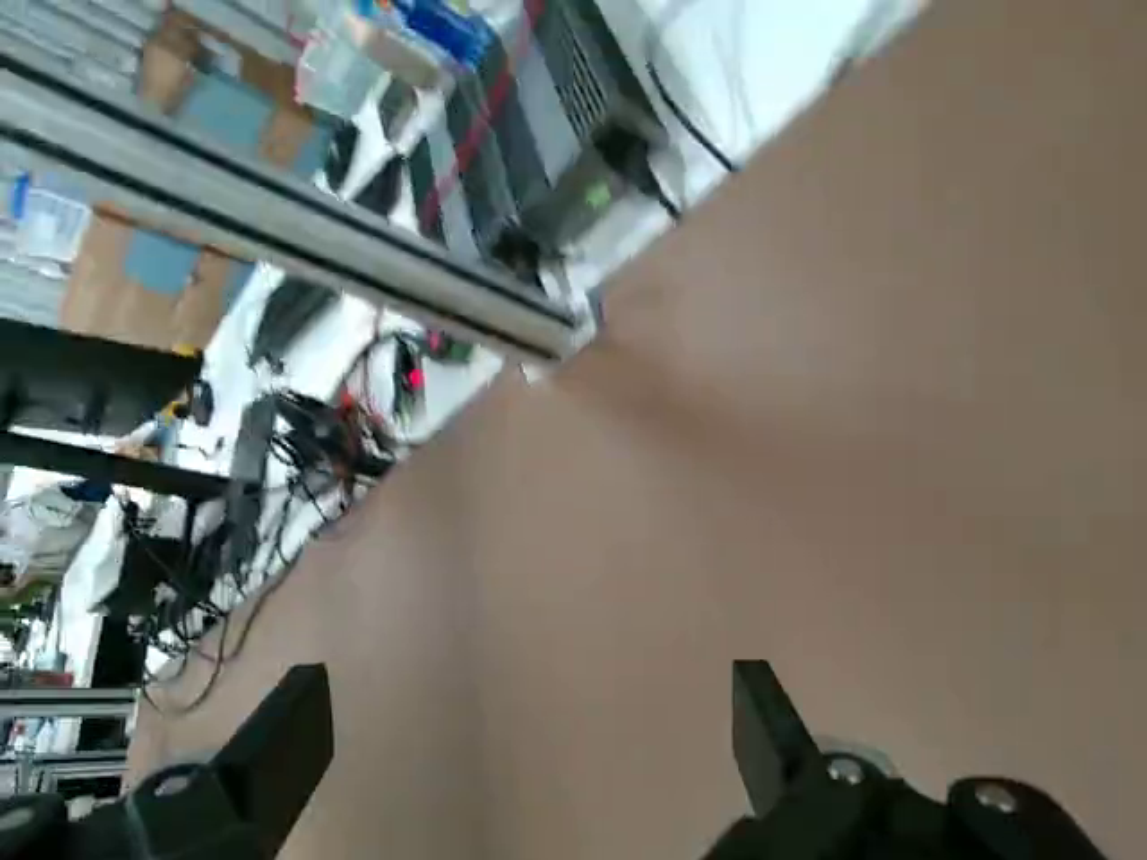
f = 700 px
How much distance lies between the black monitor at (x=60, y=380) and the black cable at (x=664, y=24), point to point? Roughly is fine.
approx 79 cm
